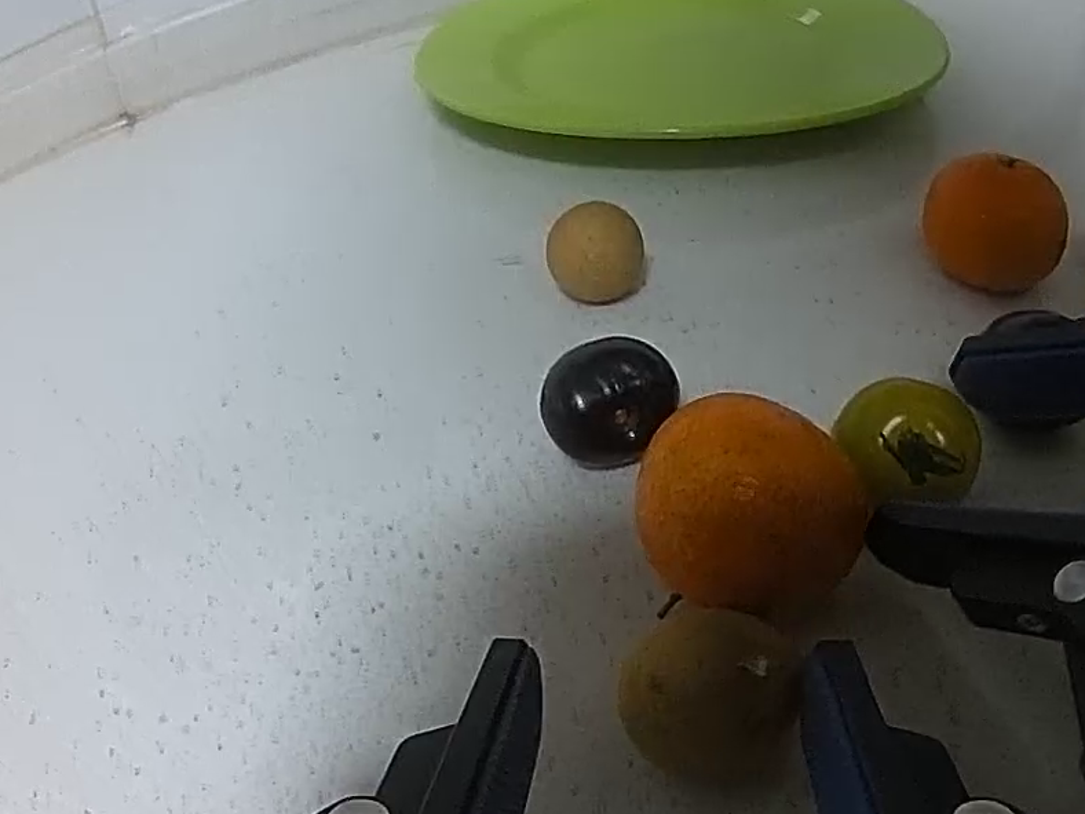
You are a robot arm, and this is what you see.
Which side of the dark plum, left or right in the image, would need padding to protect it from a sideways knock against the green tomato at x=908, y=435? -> right
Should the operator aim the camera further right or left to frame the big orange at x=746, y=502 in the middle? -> right
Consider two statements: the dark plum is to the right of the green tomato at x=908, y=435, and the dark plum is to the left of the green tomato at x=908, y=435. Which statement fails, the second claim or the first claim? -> the first claim
